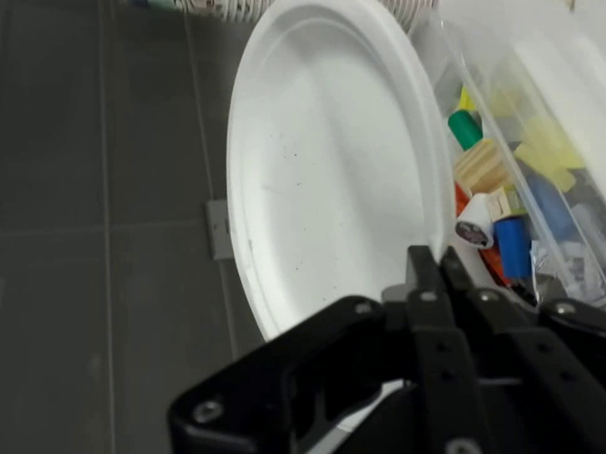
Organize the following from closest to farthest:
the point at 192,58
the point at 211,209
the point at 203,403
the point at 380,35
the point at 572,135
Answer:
the point at 203,403
the point at 380,35
the point at 572,135
the point at 211,209
the point at 192,58

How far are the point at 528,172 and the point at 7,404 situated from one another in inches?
19.16

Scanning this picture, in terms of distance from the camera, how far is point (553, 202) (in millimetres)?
390

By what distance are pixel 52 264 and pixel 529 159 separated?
1.497 ft

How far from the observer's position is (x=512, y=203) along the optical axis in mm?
440

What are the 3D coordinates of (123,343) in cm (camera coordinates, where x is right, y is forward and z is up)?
(-15.9, 42.9, -10.4)

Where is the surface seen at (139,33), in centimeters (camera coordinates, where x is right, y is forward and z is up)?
(-21.0, 62.3, 25.1)

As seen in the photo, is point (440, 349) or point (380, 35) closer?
point (440, 349)

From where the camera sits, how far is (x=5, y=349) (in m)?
0.423

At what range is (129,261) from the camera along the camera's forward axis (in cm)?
46.6

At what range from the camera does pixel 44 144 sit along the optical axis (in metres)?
0.526

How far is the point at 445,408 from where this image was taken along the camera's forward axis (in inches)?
2.95

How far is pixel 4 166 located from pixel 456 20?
1.767ft

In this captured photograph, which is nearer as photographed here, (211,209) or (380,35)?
(380,35)

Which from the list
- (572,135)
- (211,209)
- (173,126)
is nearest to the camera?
(572,135)

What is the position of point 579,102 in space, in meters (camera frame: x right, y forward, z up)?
(0.254, 0.406, 0.115)

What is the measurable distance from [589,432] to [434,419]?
24mm

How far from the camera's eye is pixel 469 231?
48.0 centimetres

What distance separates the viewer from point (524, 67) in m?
0.463

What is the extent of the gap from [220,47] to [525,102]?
39.4cm

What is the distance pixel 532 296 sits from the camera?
1.443ft

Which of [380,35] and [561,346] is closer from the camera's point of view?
[561,346]

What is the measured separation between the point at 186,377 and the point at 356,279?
0.229 meters
